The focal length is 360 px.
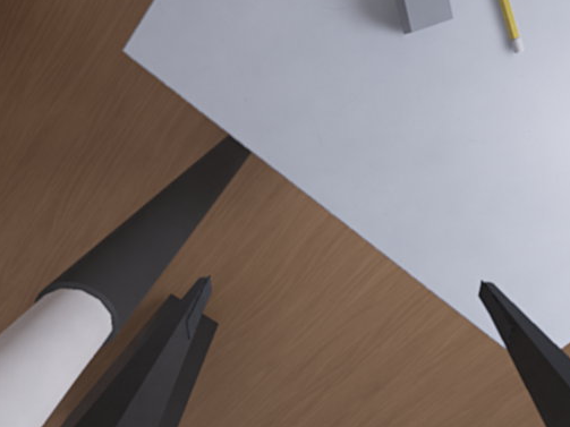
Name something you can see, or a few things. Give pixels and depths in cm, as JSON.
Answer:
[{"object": "cube", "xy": [424, 5], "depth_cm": 25.0}]

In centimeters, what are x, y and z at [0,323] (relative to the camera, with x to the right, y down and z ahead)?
(-104.4, 40.0, 152.8)

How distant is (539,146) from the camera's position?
0.312m

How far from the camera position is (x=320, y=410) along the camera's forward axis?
1.569 meters

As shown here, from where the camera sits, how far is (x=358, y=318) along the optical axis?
135.9 centimetres

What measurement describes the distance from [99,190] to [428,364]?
1.348 m

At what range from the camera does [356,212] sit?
0.361 m

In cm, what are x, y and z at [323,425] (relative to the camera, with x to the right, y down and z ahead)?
(17.8, 88.5, 160.2)

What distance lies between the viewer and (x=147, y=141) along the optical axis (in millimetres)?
1160

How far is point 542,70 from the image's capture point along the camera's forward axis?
0.936 feet

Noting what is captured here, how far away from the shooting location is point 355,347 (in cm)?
141.5

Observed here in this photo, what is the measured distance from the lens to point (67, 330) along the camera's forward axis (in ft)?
1.213
